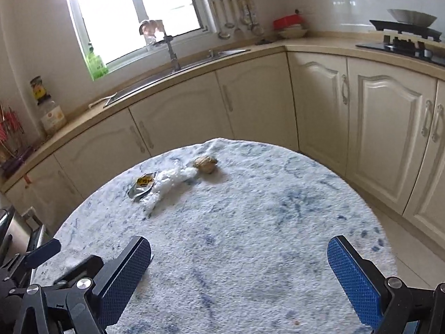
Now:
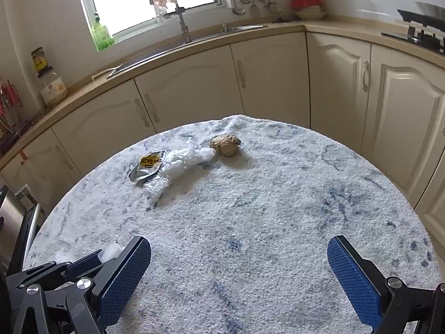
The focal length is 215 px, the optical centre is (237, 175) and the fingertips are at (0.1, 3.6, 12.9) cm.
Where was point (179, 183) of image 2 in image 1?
[168, 197]
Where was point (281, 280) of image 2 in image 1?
[244, 264]
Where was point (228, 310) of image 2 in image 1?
[203, 289]
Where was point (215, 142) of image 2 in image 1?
[196, 162]
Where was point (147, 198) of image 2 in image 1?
[143, 210]
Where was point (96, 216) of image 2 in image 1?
[101, 227]
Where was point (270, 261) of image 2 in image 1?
[236, 251]
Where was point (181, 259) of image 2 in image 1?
[169, 254]
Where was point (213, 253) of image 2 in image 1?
[193, 248]
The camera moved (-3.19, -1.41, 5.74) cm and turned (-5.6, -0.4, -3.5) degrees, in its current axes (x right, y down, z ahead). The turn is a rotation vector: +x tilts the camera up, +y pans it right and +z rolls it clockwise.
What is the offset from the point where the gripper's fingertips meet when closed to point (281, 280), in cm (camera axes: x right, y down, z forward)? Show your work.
In image 1: (244, 264)
Lens distortion: too large to triangulate
Depth: about 15.9 cm
Right of the camera: about 3.6 cm
Down from the camera: about 8.5 cm
Offset = (right, down, depth) - fingertips = (3.6, 8.5, 15.9) - (0.1, 3.6, 12.9) = (3.5, 4.9, 3.0) cm
Is that point where the fingertips would close? no
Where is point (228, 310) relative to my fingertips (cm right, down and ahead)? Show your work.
In image 1: (203, 289)
Lens distortion: too large to triangulate
Depth: about 14.7 cm
Right of the camera: about -0.7 cm
Down from the camera: about 10.7 cm
Offset = (right, down, depth) - fingertips = (-0.7, 10.7, 14.7) - (0.1, 3.6, 12.9) = (-0.8, 7.1, 1.8) cm
Is that point where the fingertips would close? no
